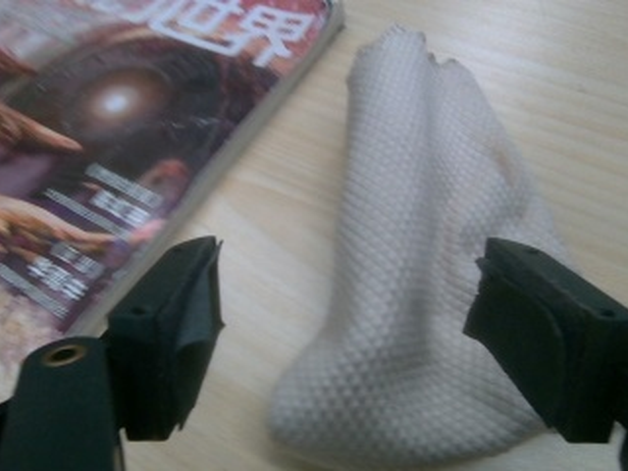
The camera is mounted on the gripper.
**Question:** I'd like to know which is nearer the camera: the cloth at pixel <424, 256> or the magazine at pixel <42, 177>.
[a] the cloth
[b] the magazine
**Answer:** [a]

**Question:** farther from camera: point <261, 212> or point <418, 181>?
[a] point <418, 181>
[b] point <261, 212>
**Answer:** [b]

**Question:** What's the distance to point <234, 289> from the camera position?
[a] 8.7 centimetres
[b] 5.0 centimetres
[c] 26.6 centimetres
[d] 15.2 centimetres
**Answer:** [d]

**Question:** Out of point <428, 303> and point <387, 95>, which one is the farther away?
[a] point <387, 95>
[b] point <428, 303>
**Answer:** [a]

